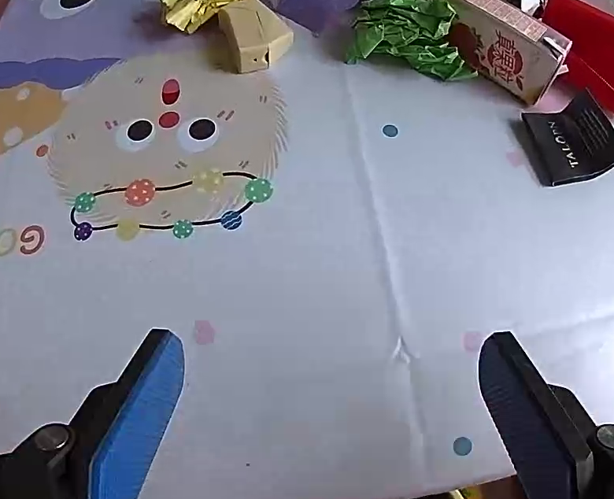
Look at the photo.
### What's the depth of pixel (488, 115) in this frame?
33.0 centimetres.

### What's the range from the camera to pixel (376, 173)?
30.4 centimetres.

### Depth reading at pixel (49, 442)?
7.4 centimetres.

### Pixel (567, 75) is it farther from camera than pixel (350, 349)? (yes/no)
Yes.

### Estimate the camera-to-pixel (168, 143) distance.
31.1 centimetres.

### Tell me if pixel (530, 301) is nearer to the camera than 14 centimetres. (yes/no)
No.

